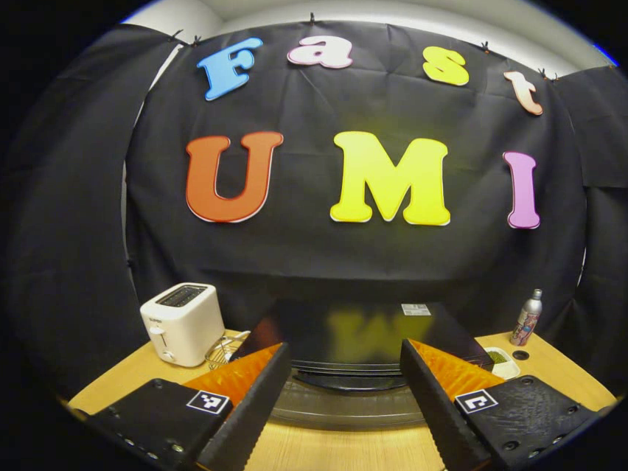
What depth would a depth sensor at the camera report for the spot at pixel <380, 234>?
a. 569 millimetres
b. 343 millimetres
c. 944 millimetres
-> a
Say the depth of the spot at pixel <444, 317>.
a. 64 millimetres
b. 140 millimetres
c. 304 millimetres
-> c
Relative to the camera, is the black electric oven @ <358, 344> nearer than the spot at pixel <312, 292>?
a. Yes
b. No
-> a
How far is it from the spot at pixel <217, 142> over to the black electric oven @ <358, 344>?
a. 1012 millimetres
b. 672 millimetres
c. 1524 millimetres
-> b
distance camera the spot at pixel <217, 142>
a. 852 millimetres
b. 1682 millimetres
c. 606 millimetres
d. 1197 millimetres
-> c
